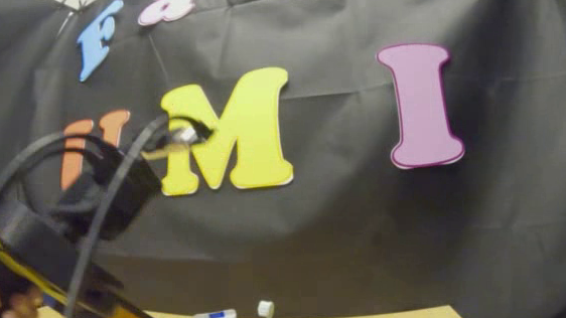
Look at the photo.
Operator: does the camera sit more than 35cm from point <538, 151>
Reply YES or NO.
Robot: YES
Operator: does the camera sit more than 50cm from point <150, 90>
Reply YES or NO.
Robot: YES
Operator: does the camera sit more than 30cm from point <422, 62>
Reply YES or NO.
Robot: YES
Operator: does the camera sit more than 100cm from point <285, 309>
Reply YES or NO.
Robot: NO
Operator: does the camera sit more than 23cm from point <514, 211>
Reply YES or NO.
Robot: YES
Operator: does the camera sit more than 50cm from point <202, 164>
Reply YES or NO.
Robot: YES
Operator: Can you tell how far point <388, 262> is from the camera?
Robot: ~62.9cm
